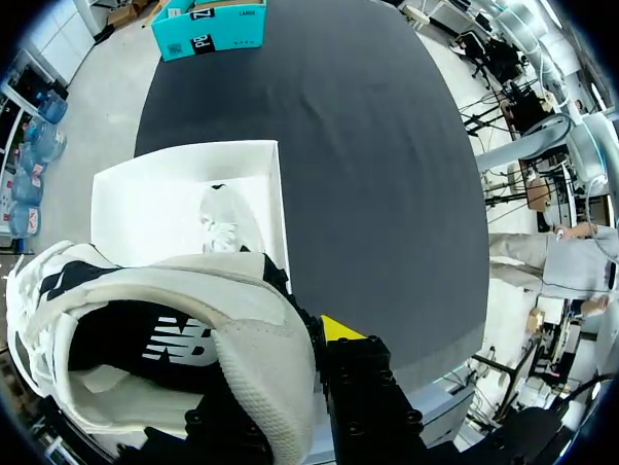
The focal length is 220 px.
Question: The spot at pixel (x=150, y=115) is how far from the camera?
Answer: About 35.5 centimeters.

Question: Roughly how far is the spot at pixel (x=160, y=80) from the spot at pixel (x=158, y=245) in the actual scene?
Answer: About 43.5 centimeters.

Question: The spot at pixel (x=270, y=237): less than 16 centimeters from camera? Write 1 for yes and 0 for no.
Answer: 0

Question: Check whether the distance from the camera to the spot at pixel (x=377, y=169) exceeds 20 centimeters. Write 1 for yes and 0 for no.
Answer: 1

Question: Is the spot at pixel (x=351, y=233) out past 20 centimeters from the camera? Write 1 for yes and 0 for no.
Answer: 1

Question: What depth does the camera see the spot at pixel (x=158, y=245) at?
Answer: About 34.7 centimeters.

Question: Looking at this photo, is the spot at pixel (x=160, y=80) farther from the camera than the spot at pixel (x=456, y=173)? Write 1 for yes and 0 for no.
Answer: 0

